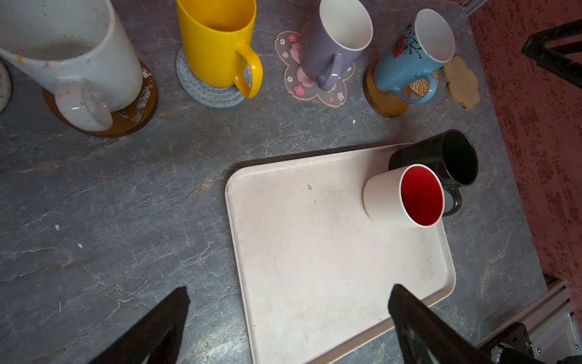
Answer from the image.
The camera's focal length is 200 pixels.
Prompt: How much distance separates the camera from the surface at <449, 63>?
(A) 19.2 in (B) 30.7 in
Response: (A)

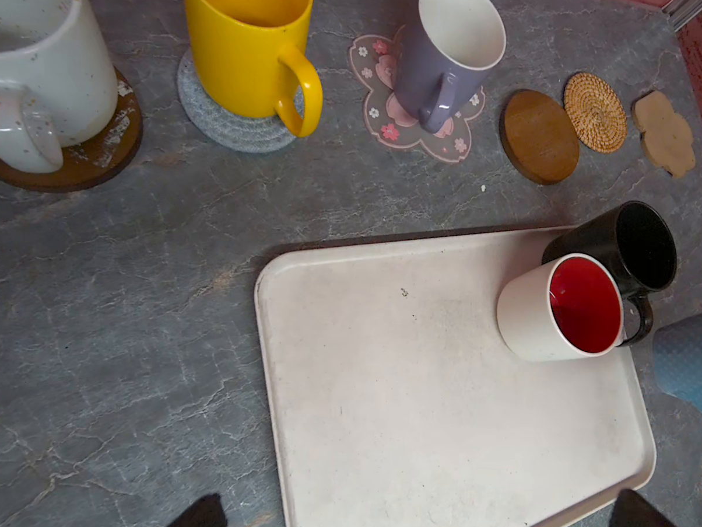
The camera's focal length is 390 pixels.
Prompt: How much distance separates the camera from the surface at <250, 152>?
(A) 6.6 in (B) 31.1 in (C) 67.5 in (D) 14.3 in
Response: (D)

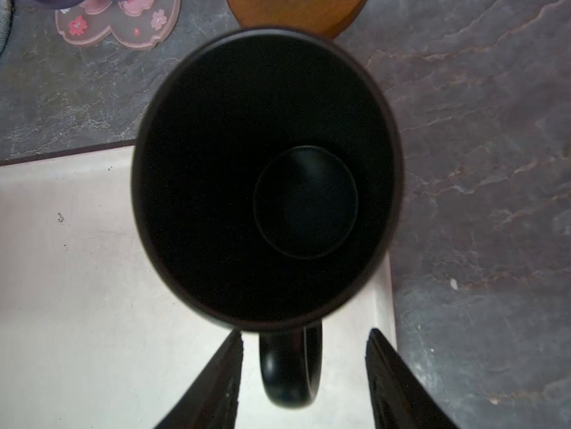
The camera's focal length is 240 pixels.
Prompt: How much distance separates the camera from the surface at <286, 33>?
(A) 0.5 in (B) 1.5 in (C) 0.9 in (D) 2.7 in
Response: (D)

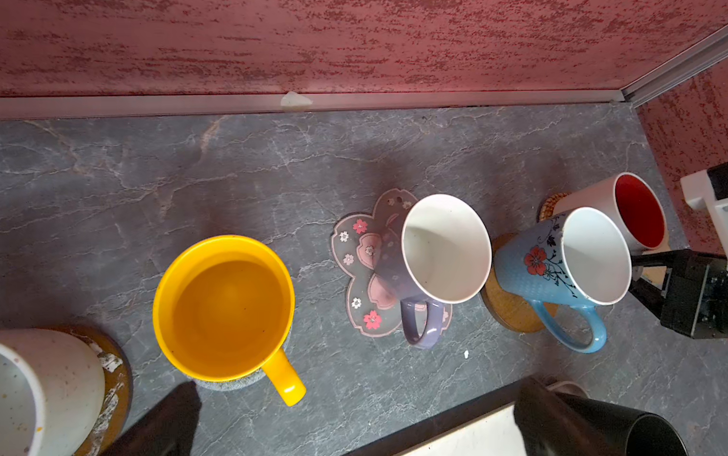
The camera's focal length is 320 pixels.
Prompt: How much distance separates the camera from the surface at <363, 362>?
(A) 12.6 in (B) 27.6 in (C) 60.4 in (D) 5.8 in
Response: (A)

